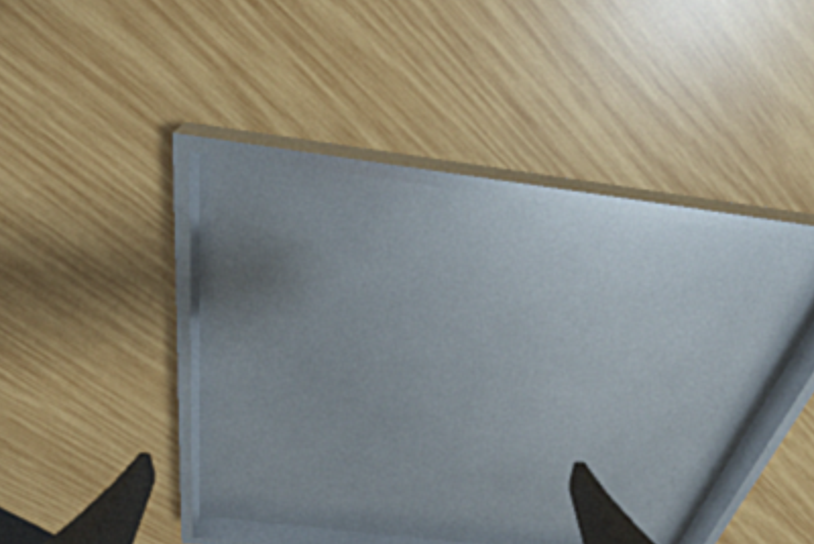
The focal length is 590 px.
Moving straight along its axis, the tool tip reaches the level of the tray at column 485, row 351 after 12.2 centimetres.
The straight-line distance between the gripper tips and the spot at column 477, row 477 is 18.5 centimetres.
Depth-wise, along the approach, the spot at column 471, row 139 lies in front of the fingers by 12.7 centimetres.
For the fingertips to be even with the spot at column 19, row 1, the arm must advance 12.4 centimetres.
I need to move sideways to line up with the spot at column 19, row 1, and the move is 11.8 centimetres to the left.
